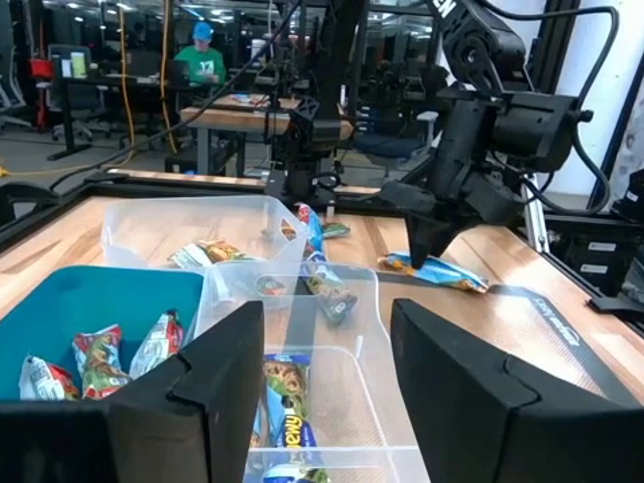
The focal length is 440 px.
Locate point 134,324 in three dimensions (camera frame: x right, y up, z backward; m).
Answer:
(-0.161, -0.071, -0.361)

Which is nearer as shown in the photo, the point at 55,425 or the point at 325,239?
the point at 55,425

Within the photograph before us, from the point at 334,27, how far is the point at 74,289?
49.4 centimetres

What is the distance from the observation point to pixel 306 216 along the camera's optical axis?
24.73 inches

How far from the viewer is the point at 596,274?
32.33 inches

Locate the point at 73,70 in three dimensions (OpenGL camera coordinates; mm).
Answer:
(-2014, 1385, -3368)

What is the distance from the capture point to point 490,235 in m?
0.73

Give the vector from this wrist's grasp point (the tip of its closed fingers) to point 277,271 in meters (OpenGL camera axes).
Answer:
(-0.041, -0.005, -0.257)

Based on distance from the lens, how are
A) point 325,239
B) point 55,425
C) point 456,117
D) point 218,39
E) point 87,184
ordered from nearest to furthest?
point 55,425, point 456,117, point 325,239, point 87,184, point 218,39

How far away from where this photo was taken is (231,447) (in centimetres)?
7.0

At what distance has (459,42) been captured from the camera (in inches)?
19.04

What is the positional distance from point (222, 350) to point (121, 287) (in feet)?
1.04

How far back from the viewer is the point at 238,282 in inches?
14.22

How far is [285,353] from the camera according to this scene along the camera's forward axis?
14.91 inches

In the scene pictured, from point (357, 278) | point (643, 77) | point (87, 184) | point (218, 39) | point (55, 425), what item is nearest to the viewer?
point (55, 425)

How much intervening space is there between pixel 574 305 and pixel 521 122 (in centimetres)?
23.0

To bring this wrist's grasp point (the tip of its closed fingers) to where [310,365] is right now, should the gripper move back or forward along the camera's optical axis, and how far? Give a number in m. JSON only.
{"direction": "forward", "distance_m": 0.249}

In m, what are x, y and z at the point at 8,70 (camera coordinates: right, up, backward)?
(-2.837, 1.552, -3.722)

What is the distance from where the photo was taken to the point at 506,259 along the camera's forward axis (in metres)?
0.64

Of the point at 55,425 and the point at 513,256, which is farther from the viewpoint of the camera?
the point at 513,256

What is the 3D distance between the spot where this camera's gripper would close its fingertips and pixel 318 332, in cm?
29.3

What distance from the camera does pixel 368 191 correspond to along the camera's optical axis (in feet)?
2.69

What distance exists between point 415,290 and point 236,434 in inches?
18.28

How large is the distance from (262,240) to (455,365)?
546 millimetres

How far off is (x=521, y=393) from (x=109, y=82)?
4.02 meters

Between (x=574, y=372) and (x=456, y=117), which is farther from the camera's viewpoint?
(x=456, y=117)

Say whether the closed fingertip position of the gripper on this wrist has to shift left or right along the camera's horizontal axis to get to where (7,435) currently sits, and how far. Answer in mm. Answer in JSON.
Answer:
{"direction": "left", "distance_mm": 28}
